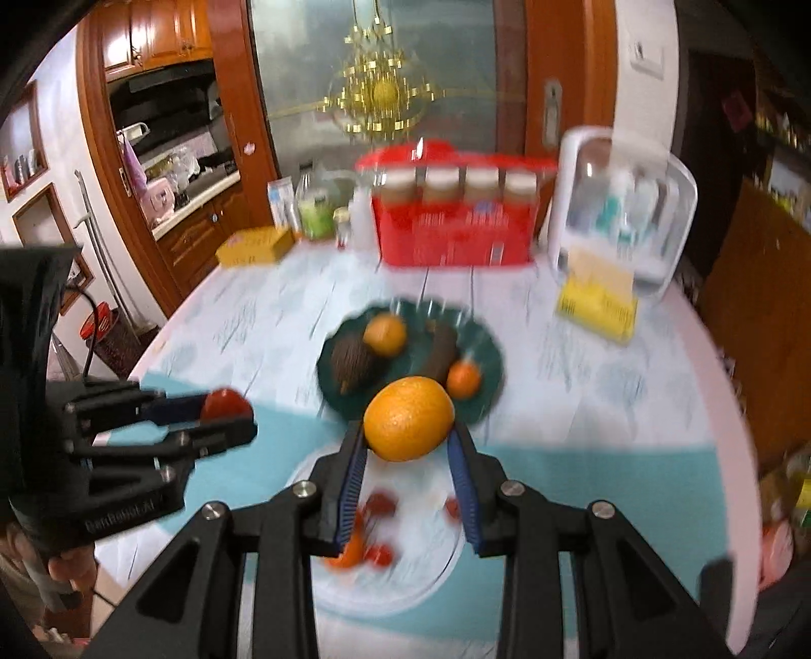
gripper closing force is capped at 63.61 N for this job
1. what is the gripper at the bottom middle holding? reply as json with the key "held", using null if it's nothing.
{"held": "orange fruit"}
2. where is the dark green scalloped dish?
it's on the table, in front of the red package.
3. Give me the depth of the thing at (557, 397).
368 mm
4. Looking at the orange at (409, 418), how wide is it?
36 mm
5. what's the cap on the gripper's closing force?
63.61 N
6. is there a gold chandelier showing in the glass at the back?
yes, there is
